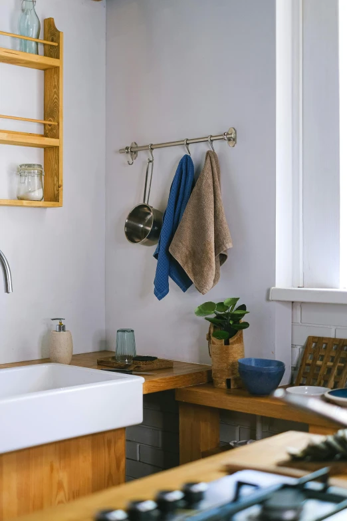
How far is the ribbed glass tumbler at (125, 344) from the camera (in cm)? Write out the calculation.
Opposite edges: (125, 328), (125, 363)
Real size ≈ 12.9 cm
Apparent size = 363 − 328 = 35 px
Focal length ≈ 620 px
Depth = focal length × real size ÷ apparent size = 620 × 12.9 ÷ 35 = 228.5 cm
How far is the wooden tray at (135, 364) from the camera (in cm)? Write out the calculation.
Opposite edges: (96, 363), (173, 364)
Real size ≈ 27.2 cm
Apparent size = √((173 − 96)² + (364 − 363)²) = 77 px
Depth = focal length × real size ÷ apparent size = 620 × 27.2 ÷ 77 = 219.0 cm
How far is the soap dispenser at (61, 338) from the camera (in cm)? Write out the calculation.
Opposite edges: (62, 317), (61, 363)
Real size ≈ 16.6 cm
Apparent size = √((62 − 61)² + (363 − 317)²) = 46 px
Depth = focal length × real size ÷ apparent size = 620 × 16.6 ÷ 46 = 223.7 cm
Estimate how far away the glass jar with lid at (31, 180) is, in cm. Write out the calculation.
Opposite edges: (30, 163), (30, 200)
Real size ≈ 13.8 cm
Apparent size = 200 − 163 = 37 px
Depth = focal length × real size ÷ apparent size = 620 × 13.8 ÷ 37 = 231.2 cm
